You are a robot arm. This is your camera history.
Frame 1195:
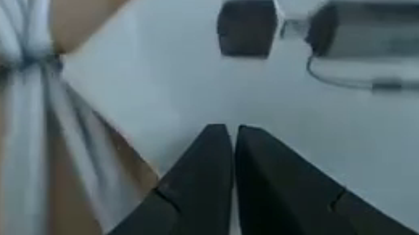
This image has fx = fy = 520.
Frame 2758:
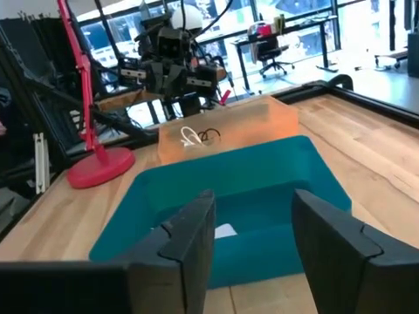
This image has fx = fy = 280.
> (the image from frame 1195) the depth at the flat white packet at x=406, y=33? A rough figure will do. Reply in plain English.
Seen from the camera, the flat white packet at x=406, y=33 lies at a depth of 110mm.
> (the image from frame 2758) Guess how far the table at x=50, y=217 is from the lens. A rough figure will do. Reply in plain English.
The table at x=50, y=217 is at a depth of 538mm.
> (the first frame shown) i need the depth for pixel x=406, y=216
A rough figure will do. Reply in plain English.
Along the camera's viewing axis, pixel x=406, y=216 is 111mm out.
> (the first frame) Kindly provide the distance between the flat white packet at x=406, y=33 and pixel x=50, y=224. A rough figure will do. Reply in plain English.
Between the flat white packet at x=406, y=33 and pixel x=50, y=224, the distance is 85mm.
